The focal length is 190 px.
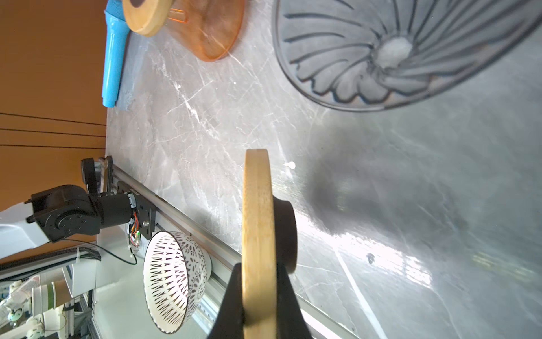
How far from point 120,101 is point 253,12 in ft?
1.48

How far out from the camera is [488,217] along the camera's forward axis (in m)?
0.12

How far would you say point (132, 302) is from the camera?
18.22 inches

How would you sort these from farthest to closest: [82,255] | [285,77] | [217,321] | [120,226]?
[82,255] > [120,226] > [285,77] > [217,321]

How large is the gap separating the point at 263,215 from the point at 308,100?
14.4 centimetres

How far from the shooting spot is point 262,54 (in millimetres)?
219

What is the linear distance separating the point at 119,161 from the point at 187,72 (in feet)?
1.16

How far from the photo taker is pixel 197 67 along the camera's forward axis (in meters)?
0.29

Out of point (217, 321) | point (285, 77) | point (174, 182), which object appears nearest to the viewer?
point (217, 321)

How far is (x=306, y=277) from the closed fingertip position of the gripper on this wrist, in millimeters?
120

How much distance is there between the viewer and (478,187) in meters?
0.12

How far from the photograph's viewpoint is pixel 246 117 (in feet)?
0.77

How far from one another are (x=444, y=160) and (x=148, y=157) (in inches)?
18.13

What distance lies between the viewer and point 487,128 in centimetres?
11.7

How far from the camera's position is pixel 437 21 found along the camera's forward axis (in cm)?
13.0

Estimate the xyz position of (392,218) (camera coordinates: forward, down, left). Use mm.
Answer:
(147, 39, -99)

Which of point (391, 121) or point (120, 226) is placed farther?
point (120, 226)

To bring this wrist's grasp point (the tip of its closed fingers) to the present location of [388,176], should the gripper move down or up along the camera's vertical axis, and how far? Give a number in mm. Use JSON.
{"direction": "up", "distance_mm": 41}

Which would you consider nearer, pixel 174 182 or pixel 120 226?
pixel 174 182

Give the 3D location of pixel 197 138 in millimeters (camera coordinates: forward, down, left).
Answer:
(297, -37, 105)

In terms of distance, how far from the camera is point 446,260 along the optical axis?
0.425 ft

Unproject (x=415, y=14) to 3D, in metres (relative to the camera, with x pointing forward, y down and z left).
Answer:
(0.137, -0.101, -0.109)

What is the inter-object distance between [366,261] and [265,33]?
237 mm

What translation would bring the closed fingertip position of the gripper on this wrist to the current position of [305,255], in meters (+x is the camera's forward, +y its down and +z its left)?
(0.097, 0.036, -0.042)

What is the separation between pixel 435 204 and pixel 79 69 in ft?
2.69

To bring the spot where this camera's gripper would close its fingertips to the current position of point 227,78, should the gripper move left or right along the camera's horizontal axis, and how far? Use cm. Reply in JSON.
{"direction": "left", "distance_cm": 4.8}
